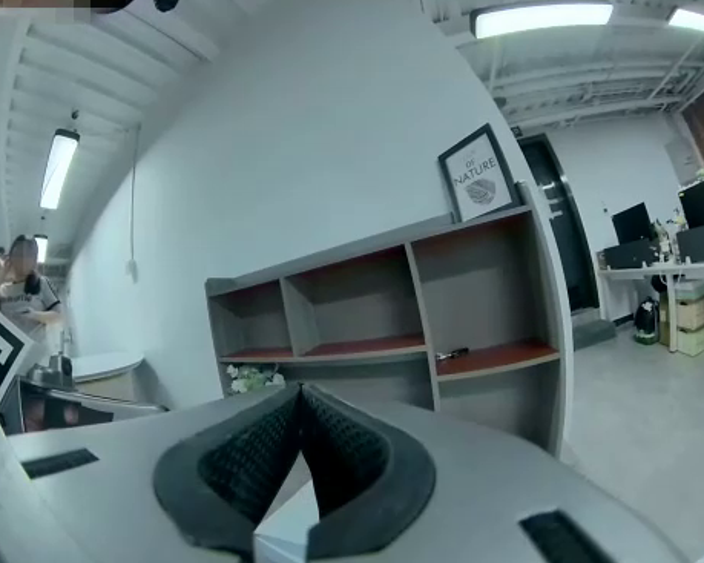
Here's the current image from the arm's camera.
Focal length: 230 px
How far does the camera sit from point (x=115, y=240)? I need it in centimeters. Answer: I'd say 124.0 cm.
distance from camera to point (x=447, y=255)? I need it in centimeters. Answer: I'd estimate 55.9 cm.
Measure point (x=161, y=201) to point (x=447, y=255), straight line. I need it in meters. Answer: About 1.405 m, straight-line.
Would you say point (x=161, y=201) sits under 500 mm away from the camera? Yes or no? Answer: No.
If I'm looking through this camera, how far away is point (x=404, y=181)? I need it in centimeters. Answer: Point (x=404, y=181) sits about 58.9 cm away.
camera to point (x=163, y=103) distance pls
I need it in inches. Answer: Depth: 41.3 in.
